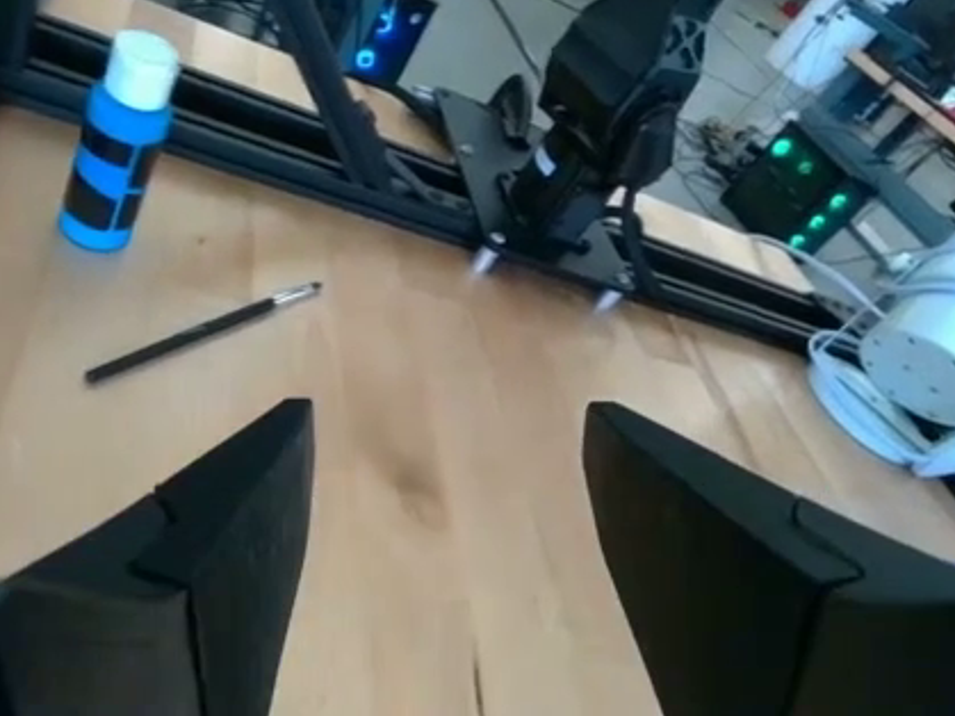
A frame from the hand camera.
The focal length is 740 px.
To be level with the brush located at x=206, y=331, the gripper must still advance 21.7 cm.
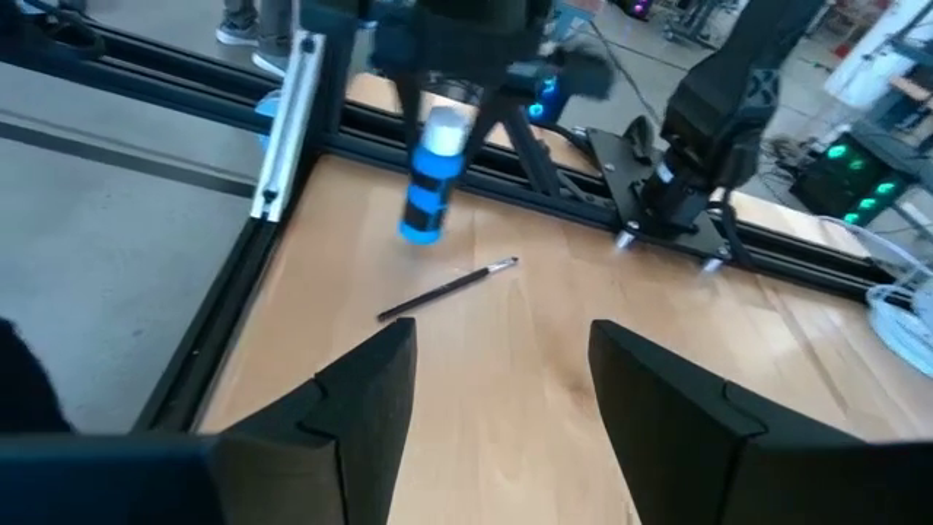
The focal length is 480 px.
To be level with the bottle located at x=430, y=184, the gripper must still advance 22.0 cm.
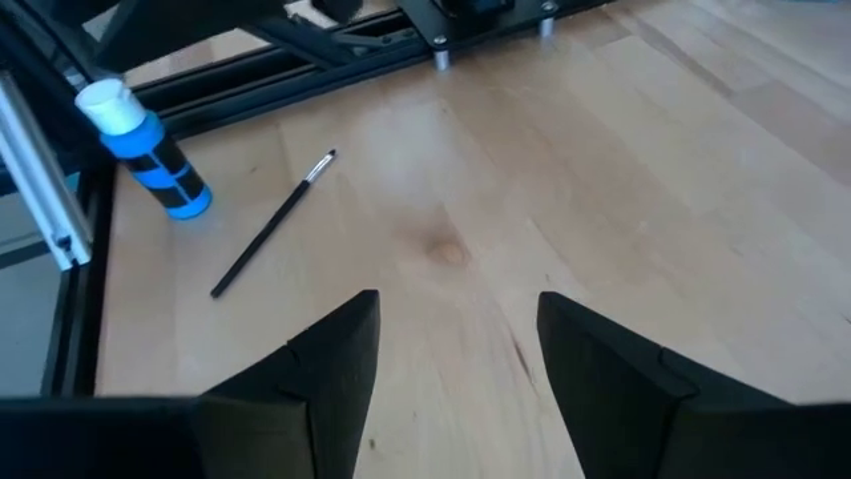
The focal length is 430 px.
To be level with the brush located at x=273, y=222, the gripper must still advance 19.0 cm.
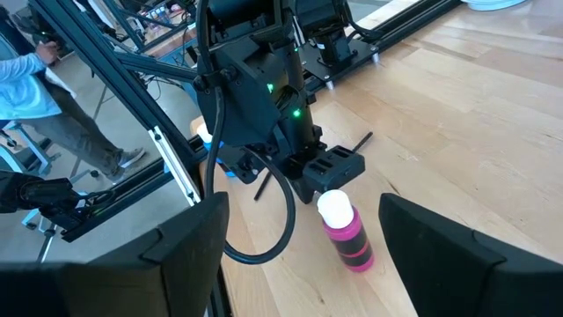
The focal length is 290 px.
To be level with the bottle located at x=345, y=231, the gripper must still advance 11.3 cm.
